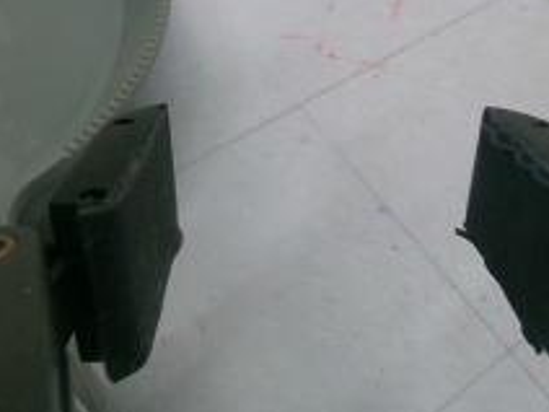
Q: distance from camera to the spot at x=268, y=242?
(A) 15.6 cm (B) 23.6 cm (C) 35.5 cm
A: (A)
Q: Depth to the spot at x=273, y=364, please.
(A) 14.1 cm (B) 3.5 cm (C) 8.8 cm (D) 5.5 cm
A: (A)
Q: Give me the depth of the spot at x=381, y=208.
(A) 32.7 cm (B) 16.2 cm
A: (B)
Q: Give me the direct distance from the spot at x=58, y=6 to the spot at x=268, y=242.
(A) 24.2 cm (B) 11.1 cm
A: (B)
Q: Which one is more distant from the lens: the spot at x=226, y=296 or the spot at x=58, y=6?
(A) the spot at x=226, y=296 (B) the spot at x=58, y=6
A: (B)
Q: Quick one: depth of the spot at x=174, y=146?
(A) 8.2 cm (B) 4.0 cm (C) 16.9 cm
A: (C)
